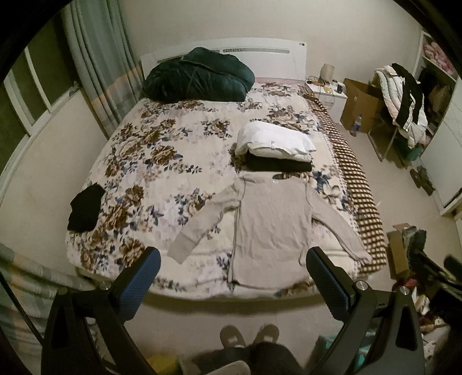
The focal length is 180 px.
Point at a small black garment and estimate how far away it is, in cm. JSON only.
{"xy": [254, 163], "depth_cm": 83.9}
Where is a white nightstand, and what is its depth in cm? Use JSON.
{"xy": [334, 102], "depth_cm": 149.7}
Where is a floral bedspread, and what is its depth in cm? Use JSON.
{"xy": [169, 156], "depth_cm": 92.8}
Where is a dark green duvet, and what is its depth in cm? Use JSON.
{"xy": [204, 74], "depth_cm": 116.3}
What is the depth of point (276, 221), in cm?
68.9
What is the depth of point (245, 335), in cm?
79.8
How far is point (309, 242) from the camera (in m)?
0.64
